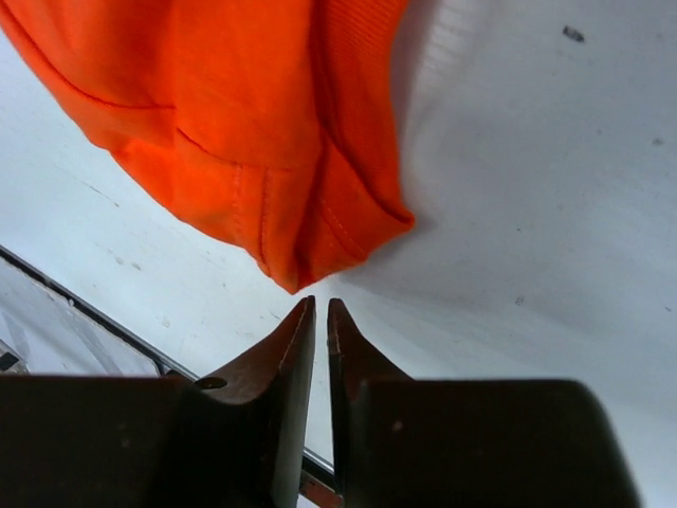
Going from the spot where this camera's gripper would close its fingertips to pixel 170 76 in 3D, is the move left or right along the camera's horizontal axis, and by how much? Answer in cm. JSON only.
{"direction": "left", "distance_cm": 3.5}

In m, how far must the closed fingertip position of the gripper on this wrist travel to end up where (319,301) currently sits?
0.027

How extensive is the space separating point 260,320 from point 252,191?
4.55 inches

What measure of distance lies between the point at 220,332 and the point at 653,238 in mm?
213

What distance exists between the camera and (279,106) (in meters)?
0.093

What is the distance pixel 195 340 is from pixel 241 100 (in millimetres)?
212

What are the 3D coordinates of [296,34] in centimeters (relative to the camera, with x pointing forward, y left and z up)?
(8.3, 0.9, 4.6)

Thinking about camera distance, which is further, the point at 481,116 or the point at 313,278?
the point at 313,278

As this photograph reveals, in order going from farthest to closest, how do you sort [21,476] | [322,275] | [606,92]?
[322,275], [606,92], [21,476]

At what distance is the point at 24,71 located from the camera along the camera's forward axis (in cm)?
16.9

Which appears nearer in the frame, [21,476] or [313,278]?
[21,476]

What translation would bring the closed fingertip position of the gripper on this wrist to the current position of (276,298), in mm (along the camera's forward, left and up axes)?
(42, 22, -1)

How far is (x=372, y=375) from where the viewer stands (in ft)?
0.267

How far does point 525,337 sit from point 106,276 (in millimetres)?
258

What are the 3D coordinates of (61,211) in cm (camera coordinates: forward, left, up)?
(24.1, 16.3, 2.9)

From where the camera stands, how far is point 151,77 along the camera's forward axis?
0.103 m

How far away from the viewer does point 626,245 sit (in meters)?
0.099

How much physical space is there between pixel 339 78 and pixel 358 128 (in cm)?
1.3

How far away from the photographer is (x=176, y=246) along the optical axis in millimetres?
204

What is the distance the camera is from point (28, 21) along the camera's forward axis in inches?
3.97

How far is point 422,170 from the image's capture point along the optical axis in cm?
11.3

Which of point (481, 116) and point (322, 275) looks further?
point (322, 275)

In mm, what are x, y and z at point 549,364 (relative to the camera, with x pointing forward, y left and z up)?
(137, -70, -35)

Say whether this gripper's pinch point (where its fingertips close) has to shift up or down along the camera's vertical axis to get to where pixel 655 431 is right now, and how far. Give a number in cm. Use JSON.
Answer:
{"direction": "down", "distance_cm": 3.9}

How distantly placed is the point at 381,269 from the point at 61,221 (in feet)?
0.704

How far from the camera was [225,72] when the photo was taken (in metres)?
0.093

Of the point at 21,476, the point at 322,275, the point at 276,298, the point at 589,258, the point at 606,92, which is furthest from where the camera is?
the point at 276,298
